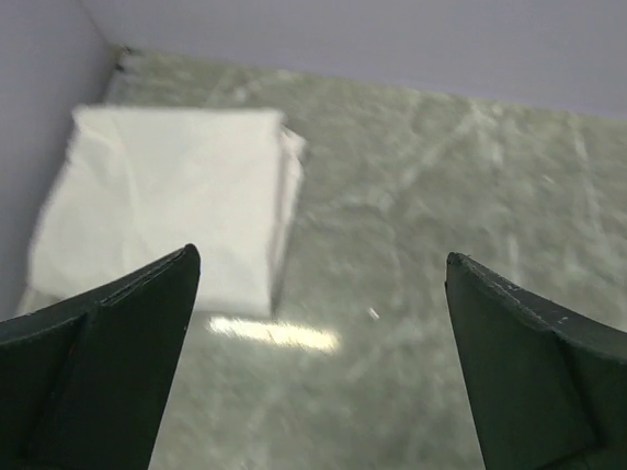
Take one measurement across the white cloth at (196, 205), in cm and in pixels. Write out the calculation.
True size ≈ 24.4 cm
Endpoints: (52, 192), (293, 215)
Apparent size = √((293 − 52)² + (215 − 192)²) = 242 px
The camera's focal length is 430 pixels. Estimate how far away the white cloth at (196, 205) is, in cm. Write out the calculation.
Distance from the camera = focal length × true size ÷ apparent size = 430 × 24.4 ÷ 242 = 43.4 cm
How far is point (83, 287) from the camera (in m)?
0.40
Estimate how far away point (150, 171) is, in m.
0.44
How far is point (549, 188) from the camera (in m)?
0.48
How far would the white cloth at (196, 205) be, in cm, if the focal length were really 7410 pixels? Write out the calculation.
Distance from the camera = focal length × true size ÷ apparent size = 7410 × 24.4 ÷ 242 = 747.1 cm
